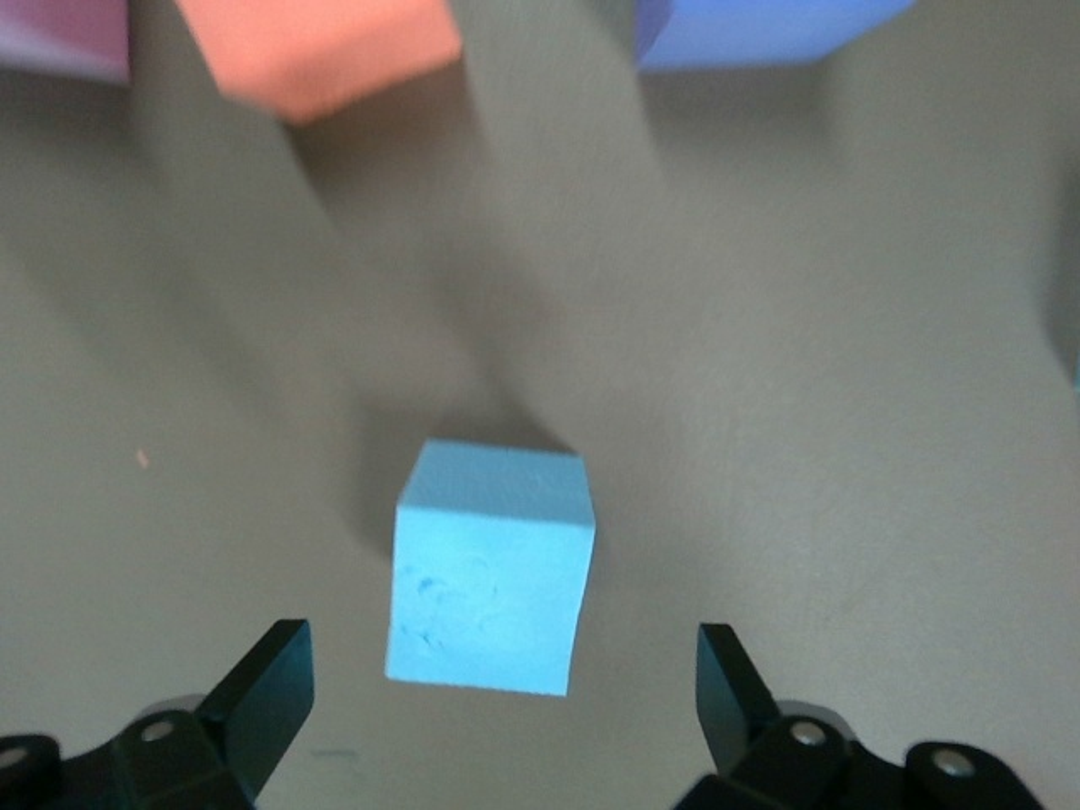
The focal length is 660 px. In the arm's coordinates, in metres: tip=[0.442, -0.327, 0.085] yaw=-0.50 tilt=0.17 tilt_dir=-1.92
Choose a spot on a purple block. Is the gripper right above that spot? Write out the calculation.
Purple block: pixel (64, 37)
Where the gripper would land: (507, 594)
Offset right in the picture ~ -0.118 m
Offset up in the picture ~ 0.159 m
Picture right, in the arm's axes = (cos(yaw), sin(yaw)) = (cos(-0.50), sin(-0.50)) = (0.878, -0.479)
Picture up, in the arm's axes = (-sin(yaw), cos(yaw)) = (0.479, 0.878)
Move = offset right * picture right + offset up * picture up = -0.118 * (0.878, -0.479) + 0.159 * (0.479, 0.878) = (-0.027, 0.196) m
New position = tip + move = (0.442, -0.327) + (-0.027, 0.196) = (0.415, -0.131) m
Distance to move = sqrt((-0.027)**2 + 0.196**2) = 0.198 m
Lined up (within 0.02 m)? 0.198 >= 0.02, so no
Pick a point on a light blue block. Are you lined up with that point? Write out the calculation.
Light blue block: pixel (496, 523)
Where the gripper would land: (507, 594)
Offset right in the picture ~ -0.002 m
Offset up in the picture ~ 0.023 m
Picture right, in the arm's axes = (cos(yaw), sin(yaw)) = (cos(-0.50), sin(-0.50)) = (0.878, -0.479)
Picture up, in the arm's axes = (-sin(yaw), cos(yaw)) = (0.479, 0.878)
Move = offset right * picture right + offset up * picture up = -0.002 * (0.878, -0.479) + 0.023 * (0.479, 0.878) = (0.009, 0.021) m
New position = tip + move = (0.442, -0.327) + (0.009, 0.021) = (0.451, -0.306) m
Distance to move = sqrt(0.009**2 + 0.021**2) = 0.023 m
Lined up (within 0.02 m)? 0.023 >= 0.02, so no
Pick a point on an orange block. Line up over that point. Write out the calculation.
Orange block: pixel (294, 58)
Where the gripper would land: (507, 594)
Offset right in the picture ~ -0.046 m
Offset up in the picture ~ 0.146 m
Picture right, in the arm's axes = (cos(yaw), sin(yaw)) = (cos(-0.50), sin(-0.50)) = (0.878, -0.479)
Picture up, in the arm's axes = (-sin(yaw), cos(yaw)) = (0.479, 0.878)
Move = offset right * picture right + offset up * picture up = -0.046 * (0.878, -0.479) + 0.146 * (0.479, 0.878) = (0.030, 0.150) m
New position = tip + move = (0.442, -0.327) + (0.030, 0.150) = (0.472, -0.177) m
Distance to move = sqrt(0.030**2 + 0.150**2) = 0.153 m
Lined up before moving (within 0.02 m)? 0.153 >= 0.02, so no
